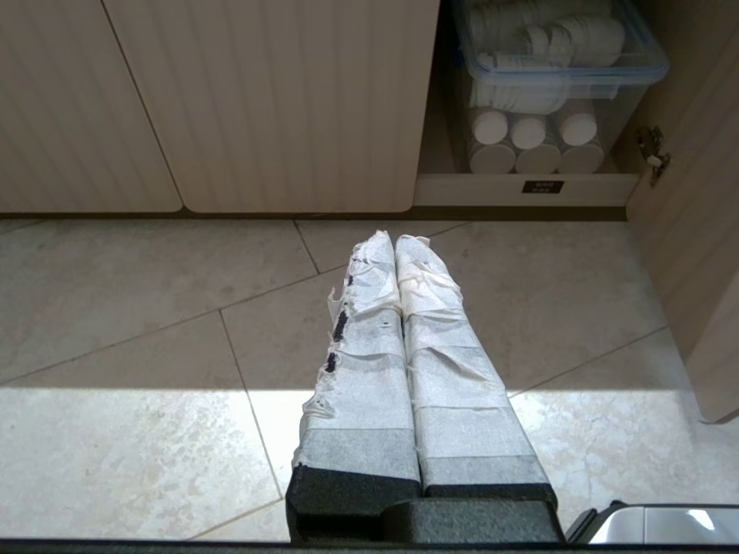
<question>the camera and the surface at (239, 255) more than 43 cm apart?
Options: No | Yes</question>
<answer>Yes</answer>
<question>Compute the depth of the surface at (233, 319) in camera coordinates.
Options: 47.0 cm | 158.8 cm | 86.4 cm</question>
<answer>86.4 cm</answer>
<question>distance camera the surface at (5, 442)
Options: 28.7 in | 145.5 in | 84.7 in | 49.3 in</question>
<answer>28.7 in</answer>
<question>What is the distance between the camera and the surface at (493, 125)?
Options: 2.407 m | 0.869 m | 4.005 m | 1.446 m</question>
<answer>0.869 m</answer>
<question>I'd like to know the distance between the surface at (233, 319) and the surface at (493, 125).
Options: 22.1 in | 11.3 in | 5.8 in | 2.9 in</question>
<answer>22.1 in</answer>
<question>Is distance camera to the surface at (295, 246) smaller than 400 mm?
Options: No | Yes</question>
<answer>No</answer>
